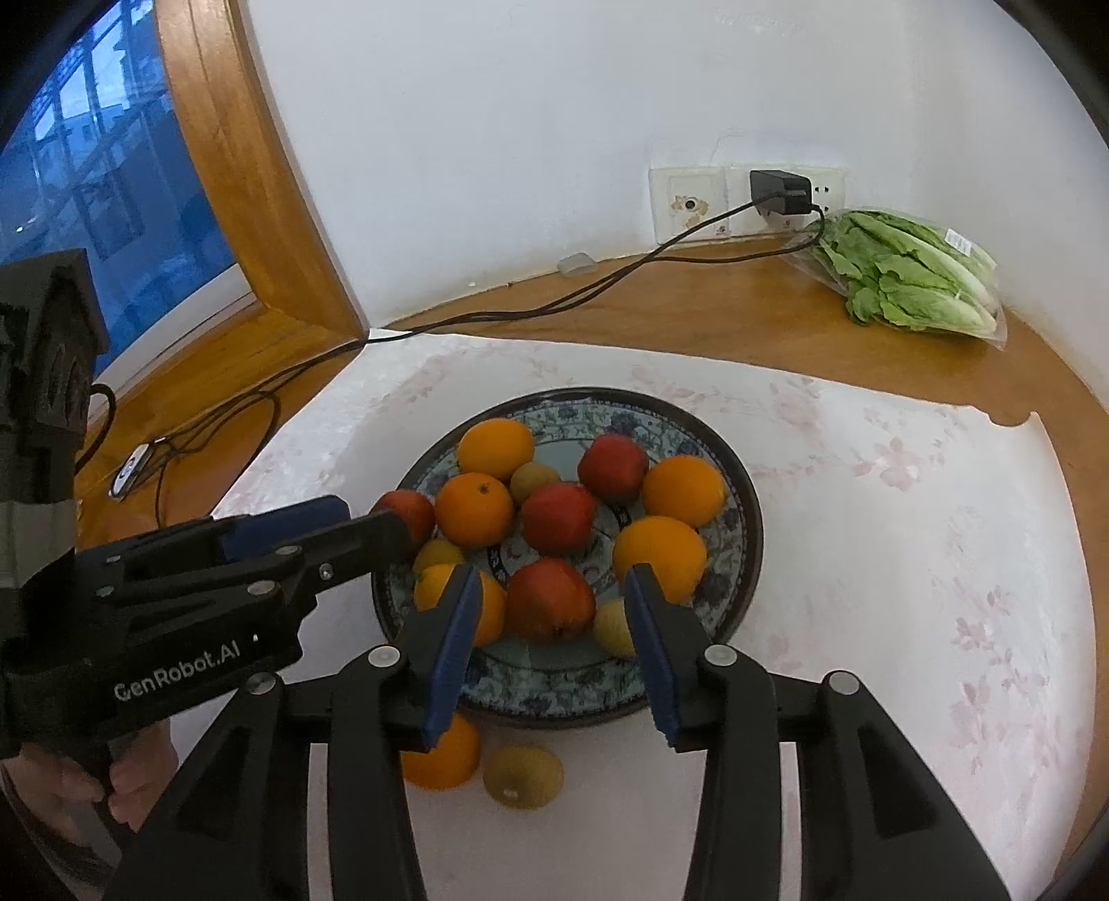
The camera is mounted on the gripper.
Operator: Compared with the plugged-in charger, is the red apple further right or left in the photo?
1: left
2: right
Robot: 1
Operator: Is the red apple narrow enough to go between the gripper's fingers at their full opening of 1.5 centimeters?
1: No
2: Yes
Robot: 1
Operator: Which direction in the image, down or up, should the plugged-in charger be moved toward the red apple?
1: down
2: up
Robot: 1
Operator: The plugged-in charger doesn't move, so does the red apple have to travel farther from the camera or closer to the camera to get to it?
1: farther
2: closer
Robot: 1
